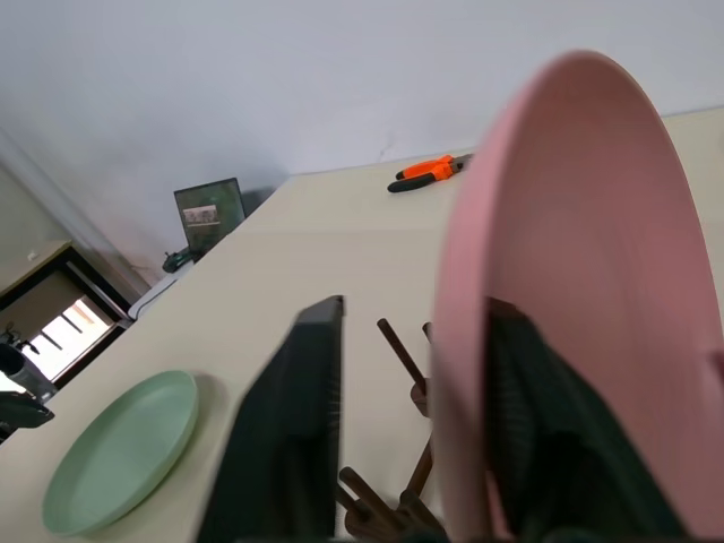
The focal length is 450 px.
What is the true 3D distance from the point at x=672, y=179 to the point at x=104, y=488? ~548 millimeters
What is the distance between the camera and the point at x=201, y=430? ~458 millimeters
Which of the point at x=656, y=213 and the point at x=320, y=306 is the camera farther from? The point at x=656, y=213
